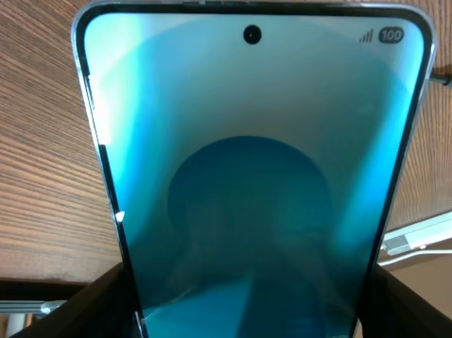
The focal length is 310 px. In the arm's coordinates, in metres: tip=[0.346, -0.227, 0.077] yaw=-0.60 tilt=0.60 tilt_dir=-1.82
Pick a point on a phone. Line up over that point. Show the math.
Phone: at (253, 97)
Going straight down, the gripper lands at: (248, 279)
Gap right in the image ≈ 0.007 m
Gap up in the image ≈ 0.052 m
Image right, in the arm's axes = (cos(yaw), sin(yaw)) = (cos(-0.60), sin(-0.60)) = (0.825, -0.565)
Image up, in the arm's axes = (-sin(yaw), cos(yaw)) = (0.565, 0.825)
Move = gap right * image right + gap up * image up = 0.007 * (0.825, -0.565) + 0.052 * (0.565, 0.825) = (0.035, 0.039) m
Goal = tip + move = (0.346, -0.227) + (0.035, 0.039) = (0.381, -0.188) m
Length of the move = sqrt(0.035^2 + 0.039^2) = 0.052 m
Lined up before the move (within 0.02 m)? 0.052 >= 0.02, so no
